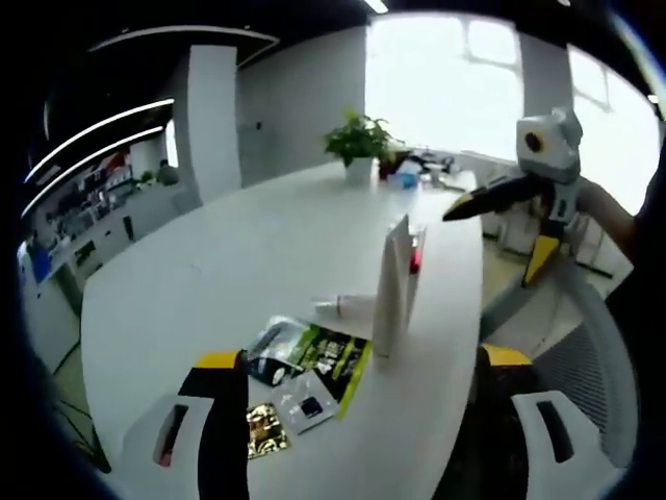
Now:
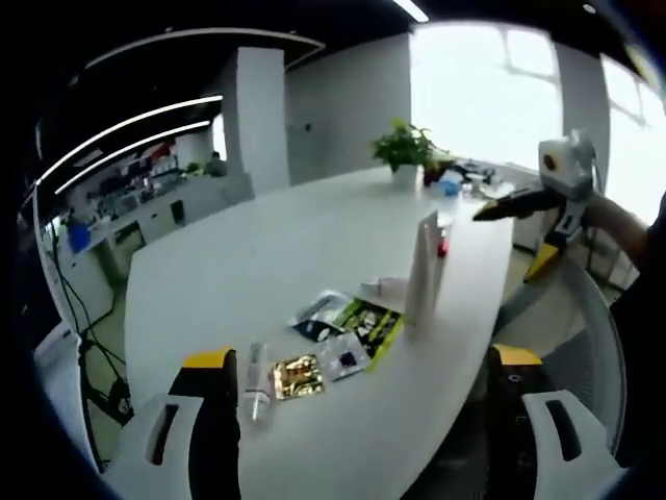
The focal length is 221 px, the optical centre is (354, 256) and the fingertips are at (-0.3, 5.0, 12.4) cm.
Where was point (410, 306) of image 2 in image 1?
[380, 336]
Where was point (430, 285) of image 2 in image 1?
[403, 310]
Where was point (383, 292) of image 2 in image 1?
[343, 314]
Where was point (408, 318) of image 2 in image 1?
[379, 349]
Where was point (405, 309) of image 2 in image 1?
[373, 338]
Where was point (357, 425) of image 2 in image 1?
[336, 482]
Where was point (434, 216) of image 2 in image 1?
[405, 222]
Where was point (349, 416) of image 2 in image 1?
[324, 472]
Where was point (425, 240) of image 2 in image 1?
[394, 253]
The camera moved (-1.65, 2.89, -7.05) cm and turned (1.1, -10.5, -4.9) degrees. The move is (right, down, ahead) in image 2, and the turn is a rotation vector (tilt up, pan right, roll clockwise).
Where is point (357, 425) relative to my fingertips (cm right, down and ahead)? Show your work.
Match in image 1: (336, 482)
Lens distortion: too large to triangulate
Estimated depth ≈ 19.8 cm
Right of the camera ≈ 0.3 cm
Down from the camera ≈ 19.2 cm
From the fingertips = (right, down, depth) − fingertips = (0.3, 19.2, 19.8) − (-0.3, 5.0, 12.4) = (0.6, 14.2, 7.4) cm
Between the fingers? no
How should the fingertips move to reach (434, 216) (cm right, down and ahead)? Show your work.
Match in image 1: (405, 222)
Lens distortion: too large to triangulate
Estimated depth ≈ 23.9 cm
Right of the camera ≈ 9.2 cm
Down from the camera ≈ -4.6 cm
From the fingertips = (right, down, depth) − fingertips = (9.2, -4.6, 23.9) − (-0.3, 5.0, 12.4) = (9.5, -9.6, 11.5) cm
Between the fingers? no
